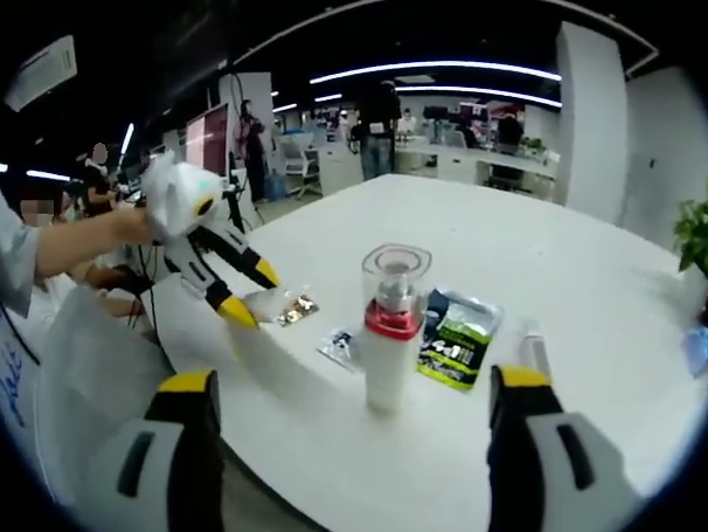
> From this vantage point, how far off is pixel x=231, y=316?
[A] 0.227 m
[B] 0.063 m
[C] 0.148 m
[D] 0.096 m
[A]
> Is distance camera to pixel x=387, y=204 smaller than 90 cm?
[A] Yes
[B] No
[A]
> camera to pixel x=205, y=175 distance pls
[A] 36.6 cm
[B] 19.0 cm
[B]
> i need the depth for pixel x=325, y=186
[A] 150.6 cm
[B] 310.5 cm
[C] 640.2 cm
[B]
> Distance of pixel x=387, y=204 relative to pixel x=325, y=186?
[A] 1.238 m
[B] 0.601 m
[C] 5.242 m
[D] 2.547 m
[D]
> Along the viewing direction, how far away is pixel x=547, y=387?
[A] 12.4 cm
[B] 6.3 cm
[B]
